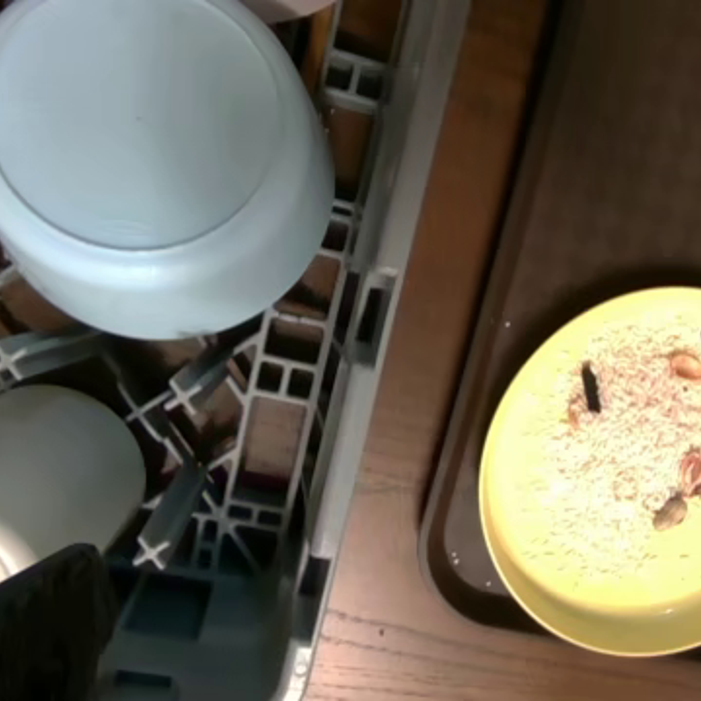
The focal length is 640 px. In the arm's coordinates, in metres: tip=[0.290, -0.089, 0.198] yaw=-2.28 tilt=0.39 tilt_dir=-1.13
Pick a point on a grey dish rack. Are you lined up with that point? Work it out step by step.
Grey dish rack: at (242, 402)
Spot straight below the gripper: (347, 423)
Error right in the picture ≈ -0.040 m
Error up in the picture ≈ -0.008 m (measured parallel to the ground, though from here the point appears above the landing spot)
Picture right, in the arm's axes = (cos(yaw), sin(yaw)) = (cos(-2.28), sin(-2.28)) = (-0.651, -0.759)
Picture up, in the arm's axes = (-sin(yaw), cos(yaw)) = (0.759, -0.651)
Move = error right × picture right + error up × picture up = -0.040 × (-0.651, -0.759) + (-0.008) × (0.759, -0.651) = (0.020, 0.036) m
Target = tip + move = (0.290, -0.089) + (0.020, 0.036) = (0.310, -0.053) m
Distance to move = √(0.020² + 0.036²) = 0.041 m
Lined up (within 0.02 m)? 0.041 ≥ 0.02, so no
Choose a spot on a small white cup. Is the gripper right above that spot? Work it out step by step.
Small white cup: at (26, 487)
Spot straight below the gripper: (347, 423)
Error right in the picture ≈ -0.102 m
Error up in the picture ≈ -0.021 m
Picture right, in the arm's axes = (cos(yaw), sin(yaw)) = (cos(-2.28), sin(-2.28)) = (-0.651, -0.759)
Picture up, in the arm's axes = (-sin(yaw), cos(yaw)) = (0.759, -0.651)
Move = error right × picture right + error up × picture up = -0.102 × (-0.651, -0.759) + (-0.021) × (0.759, -0.651) = (0.050, 0.091) m
Target = tip + move = (0.290, -0.089) + (0.050, 0.091) = (0.340, 0.002) m
Distance to move = √(0.050² + 0.091²) = 0.104 m
Lined up (within 0.02 m)? 0.104 ≥ 0.02, so no
